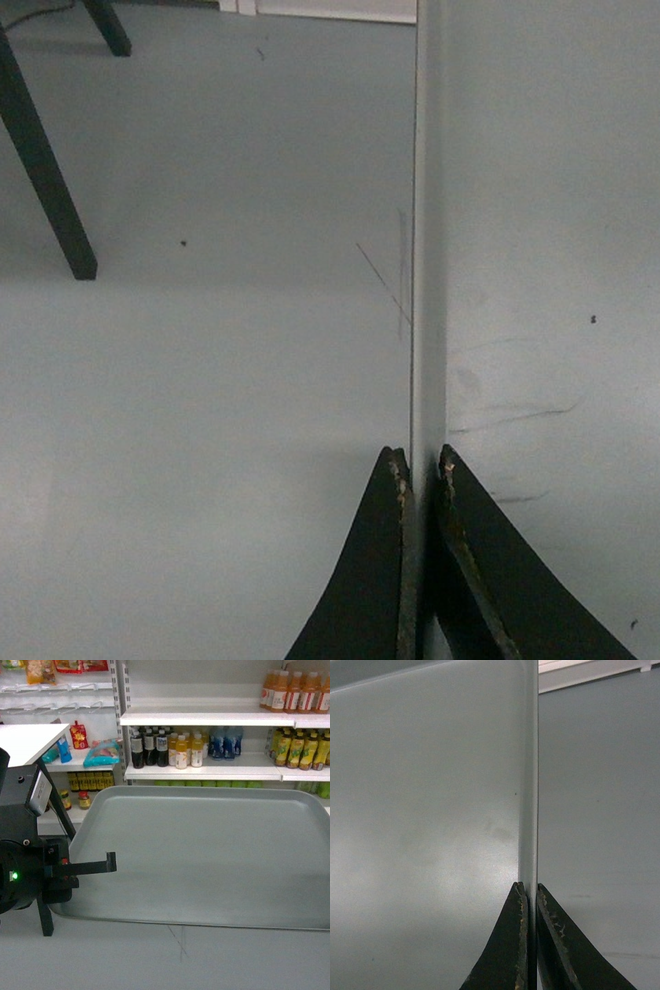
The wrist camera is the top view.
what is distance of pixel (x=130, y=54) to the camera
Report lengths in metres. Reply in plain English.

Measured from the camera, pixel (x=130, y=54) is 1.276 metres away.

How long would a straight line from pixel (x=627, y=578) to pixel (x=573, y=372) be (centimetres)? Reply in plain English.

Pixel (x=627, y=578) and pixel (x=573, y=372) sit about 4.0 centimetres from each other.

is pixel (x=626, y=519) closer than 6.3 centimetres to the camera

no

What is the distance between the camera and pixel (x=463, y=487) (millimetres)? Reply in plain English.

The camera is separated from pixel (x=463, y=487) by 79 millimetres.

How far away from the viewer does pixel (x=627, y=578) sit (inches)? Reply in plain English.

Along the camera's viewing axis, pixel (x=627, y=578) is 3.9 inches out.

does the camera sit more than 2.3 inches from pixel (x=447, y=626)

yes

